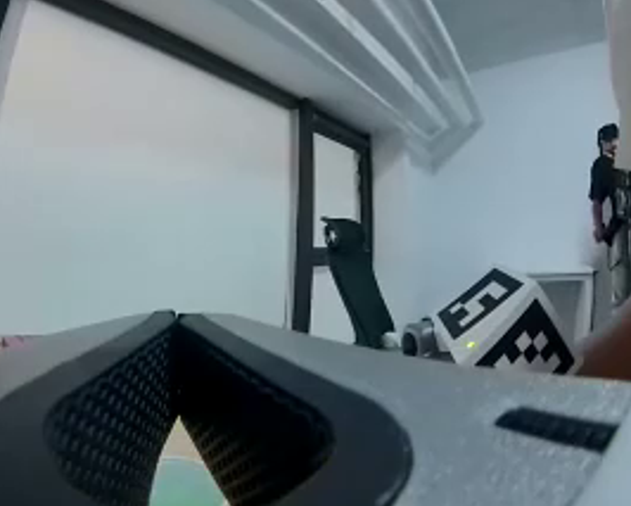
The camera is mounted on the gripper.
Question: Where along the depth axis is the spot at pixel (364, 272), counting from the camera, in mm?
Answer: 1651 millimetres

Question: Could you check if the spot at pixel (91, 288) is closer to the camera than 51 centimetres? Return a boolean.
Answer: false

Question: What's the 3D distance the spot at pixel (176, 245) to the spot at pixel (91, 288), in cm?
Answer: 35.8 centimetres

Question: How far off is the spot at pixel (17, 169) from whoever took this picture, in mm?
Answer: 730 millimetres

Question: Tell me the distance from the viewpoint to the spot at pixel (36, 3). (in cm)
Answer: 66.2 centimetres

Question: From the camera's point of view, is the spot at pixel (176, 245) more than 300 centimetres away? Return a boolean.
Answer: false

